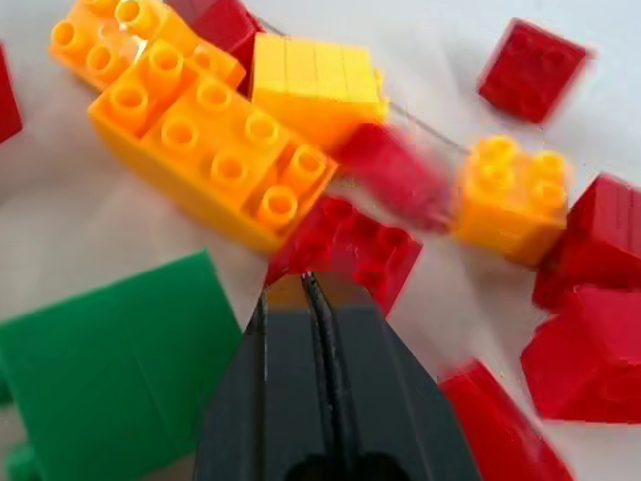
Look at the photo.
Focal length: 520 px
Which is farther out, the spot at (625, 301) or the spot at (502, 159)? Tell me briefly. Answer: It would be the spot at (502, 159).
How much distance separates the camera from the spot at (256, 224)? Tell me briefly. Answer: 135 mm or so.
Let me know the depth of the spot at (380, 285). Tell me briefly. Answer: 132 mm, roughly.
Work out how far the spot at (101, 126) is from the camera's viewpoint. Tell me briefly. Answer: Estimated at 139 mm.
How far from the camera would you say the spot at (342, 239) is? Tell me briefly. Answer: I'd say 136 mm.
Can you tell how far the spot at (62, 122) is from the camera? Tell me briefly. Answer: It's about 160 mm away.
